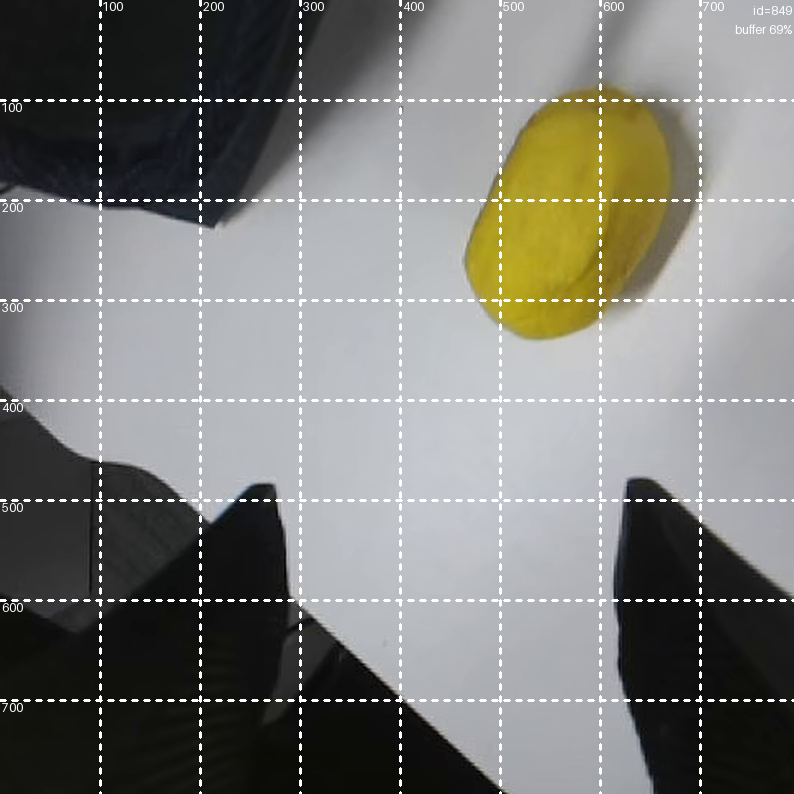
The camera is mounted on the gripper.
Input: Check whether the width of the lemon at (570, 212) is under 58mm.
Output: Yes.
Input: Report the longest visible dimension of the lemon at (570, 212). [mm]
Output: 68
